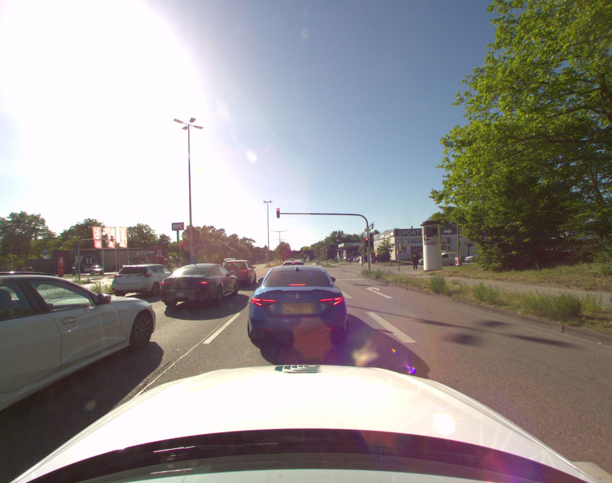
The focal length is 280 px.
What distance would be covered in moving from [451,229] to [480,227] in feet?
145

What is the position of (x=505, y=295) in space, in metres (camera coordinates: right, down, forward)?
(6.33, 1.71, 9.12)

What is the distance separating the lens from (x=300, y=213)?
980 inches

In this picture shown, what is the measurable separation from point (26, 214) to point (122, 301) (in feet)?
348

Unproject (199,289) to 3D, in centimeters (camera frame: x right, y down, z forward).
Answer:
(-321, 143, 822)

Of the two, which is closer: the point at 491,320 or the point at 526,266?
the point at 491,320

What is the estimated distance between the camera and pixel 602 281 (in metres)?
9.98

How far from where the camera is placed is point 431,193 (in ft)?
85.9

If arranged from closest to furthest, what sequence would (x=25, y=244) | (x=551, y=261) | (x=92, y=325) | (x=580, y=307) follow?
(x=92, y=325) → (x=580, y=307) → (x=551, y=261) → (x=25, y=244)

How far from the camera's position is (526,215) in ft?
43.9

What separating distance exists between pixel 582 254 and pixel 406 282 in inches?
265

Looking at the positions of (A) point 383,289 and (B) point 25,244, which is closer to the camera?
(A) point 383,289

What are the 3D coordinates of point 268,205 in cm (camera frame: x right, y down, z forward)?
(-856, -773, 6206)

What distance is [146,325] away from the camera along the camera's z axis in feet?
16.1

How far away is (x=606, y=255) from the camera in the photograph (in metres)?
10.7

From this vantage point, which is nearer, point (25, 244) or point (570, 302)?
point (570, 302)

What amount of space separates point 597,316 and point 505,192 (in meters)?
9.97

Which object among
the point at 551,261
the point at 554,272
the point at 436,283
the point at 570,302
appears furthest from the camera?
the point at 551,261

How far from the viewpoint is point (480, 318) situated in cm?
721

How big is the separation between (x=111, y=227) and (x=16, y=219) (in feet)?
151

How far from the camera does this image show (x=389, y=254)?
54.9 metres

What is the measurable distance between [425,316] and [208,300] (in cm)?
642

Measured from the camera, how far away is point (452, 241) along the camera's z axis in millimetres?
56391
